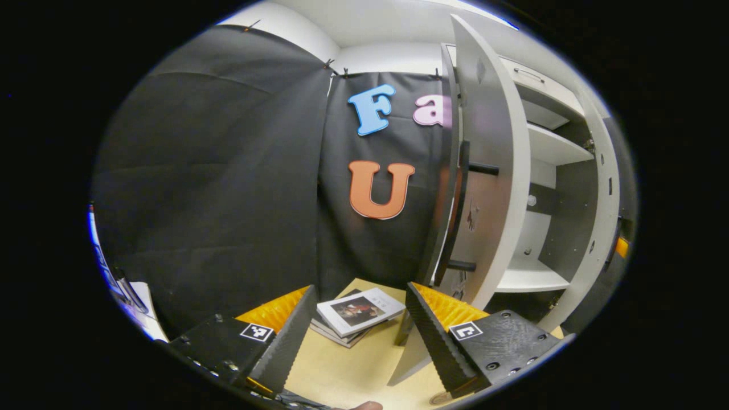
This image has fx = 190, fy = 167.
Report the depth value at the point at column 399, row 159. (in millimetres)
812 mm

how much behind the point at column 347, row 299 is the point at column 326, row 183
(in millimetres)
353 mm

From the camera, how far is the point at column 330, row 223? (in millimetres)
945 mm

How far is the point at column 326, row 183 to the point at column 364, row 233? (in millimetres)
344 mm

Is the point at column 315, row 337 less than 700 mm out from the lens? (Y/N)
Y

